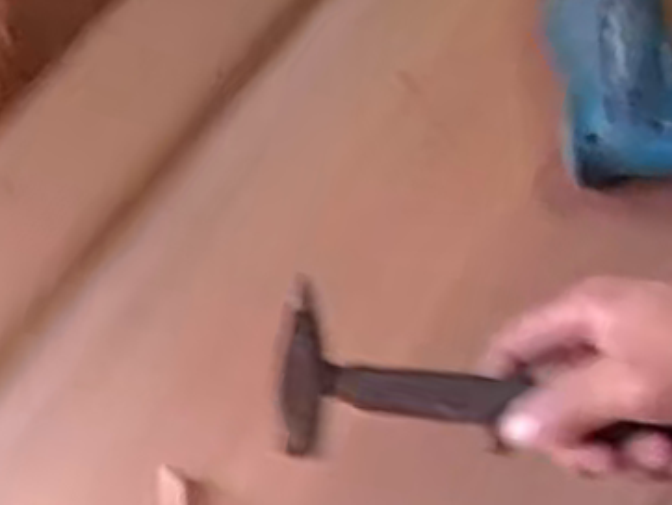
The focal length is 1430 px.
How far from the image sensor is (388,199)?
879 mm

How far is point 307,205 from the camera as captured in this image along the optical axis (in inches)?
34.68

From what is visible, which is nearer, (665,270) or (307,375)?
(307,375)

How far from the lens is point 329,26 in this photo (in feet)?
2.989

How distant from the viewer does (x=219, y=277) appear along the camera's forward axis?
869 millimetres

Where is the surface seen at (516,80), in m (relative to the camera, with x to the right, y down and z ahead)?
(0.113, -0.107, 0.886)

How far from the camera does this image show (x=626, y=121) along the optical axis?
799 millimetres

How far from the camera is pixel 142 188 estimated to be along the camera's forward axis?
89.2cm

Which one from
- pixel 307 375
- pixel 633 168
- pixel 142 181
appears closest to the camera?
pixel 307 375

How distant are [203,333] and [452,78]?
0.718ft

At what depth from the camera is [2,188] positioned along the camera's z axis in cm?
89.1

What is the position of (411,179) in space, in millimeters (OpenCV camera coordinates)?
(47, -45, 881)

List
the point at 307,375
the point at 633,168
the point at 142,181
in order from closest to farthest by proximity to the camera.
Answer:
the point at 307,375
the point at 633,168
the point at 142,181

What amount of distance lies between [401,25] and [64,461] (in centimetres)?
33.5

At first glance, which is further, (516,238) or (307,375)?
(516,238)

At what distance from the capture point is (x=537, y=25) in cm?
88.6

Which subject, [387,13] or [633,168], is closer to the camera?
[633,168]

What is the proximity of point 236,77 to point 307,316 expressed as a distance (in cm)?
37.2

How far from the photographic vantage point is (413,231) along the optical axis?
87.5cm

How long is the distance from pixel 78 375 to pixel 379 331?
0.585 ft

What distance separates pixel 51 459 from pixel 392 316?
0.703 ft

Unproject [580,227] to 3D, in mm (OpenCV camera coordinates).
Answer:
(149, -15, 865)

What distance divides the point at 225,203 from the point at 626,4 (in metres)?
0.269
